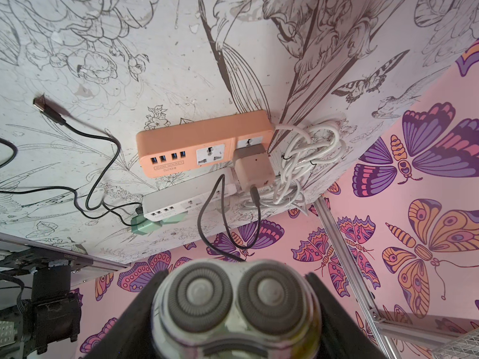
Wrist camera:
Q: Grasp planning: width of the orange power strip at column 196, row 145 in cm? Return JSON.
A: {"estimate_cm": 5}
Q: Which of the white power strip at column 183, row 197 or the orange power strip at column 196, row 145 is the shorter distance from the camera? Return JSON.
A: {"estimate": "orange power strip"}
Q: Give an estimate of the distance between the orange power strip at column 196, row 145 and the white power strip at column 183, row 197. (Unit: cm) Return JSON.
A: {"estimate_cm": 14}
